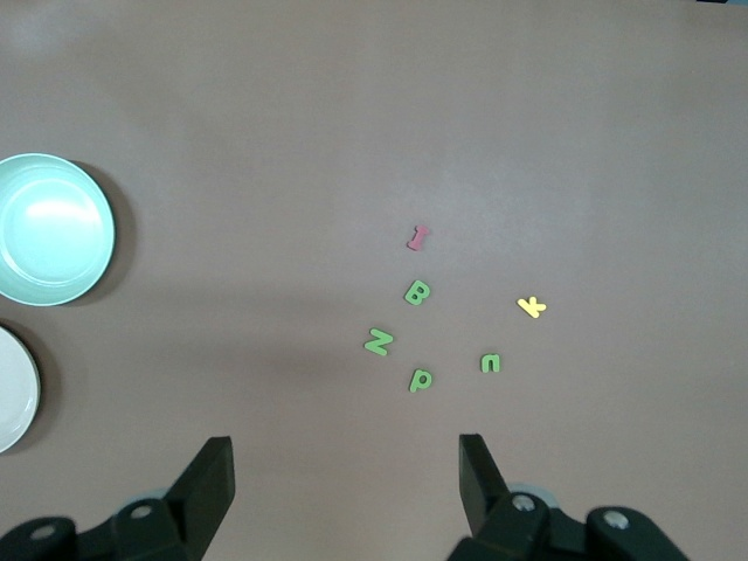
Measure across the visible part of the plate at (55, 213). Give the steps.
Real size ≈ 19.1 cm
Edge pixels: (57, 158), (57, 304)
Apparent size = 304 − 158 = 146 px
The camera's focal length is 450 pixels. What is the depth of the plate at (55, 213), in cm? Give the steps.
Depth = focal length × real size / apparent size = 450 × 19.1 / 146 = 58.9 cm
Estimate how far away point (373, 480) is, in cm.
62.7
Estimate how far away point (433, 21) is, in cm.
57.9
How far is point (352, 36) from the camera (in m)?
0.583
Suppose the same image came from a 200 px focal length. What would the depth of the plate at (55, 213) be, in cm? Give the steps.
Depth = focal length × real size / apparent size = 200 × 19.1 / 146 = 26.2 cm
